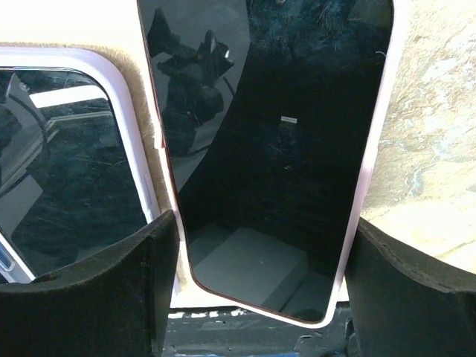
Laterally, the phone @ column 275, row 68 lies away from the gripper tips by 0.5 cm to the right.
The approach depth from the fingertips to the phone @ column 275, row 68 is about 0.6 cm.
